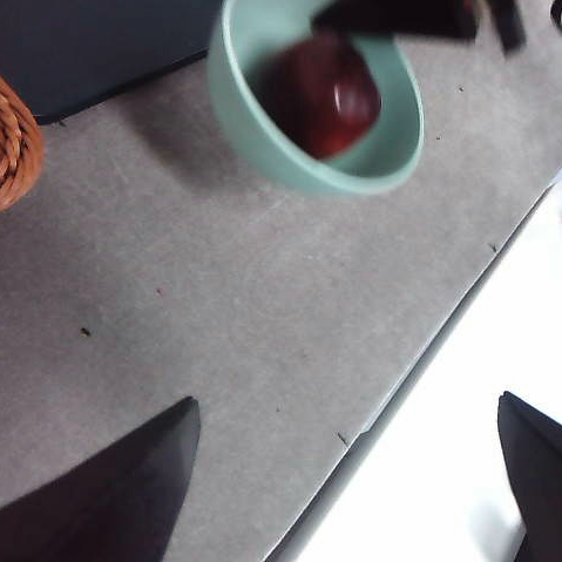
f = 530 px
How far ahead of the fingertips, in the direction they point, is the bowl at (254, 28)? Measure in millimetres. roughly 211 mm
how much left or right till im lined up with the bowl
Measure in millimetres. left 53 mm
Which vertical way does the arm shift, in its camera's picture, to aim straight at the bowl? up
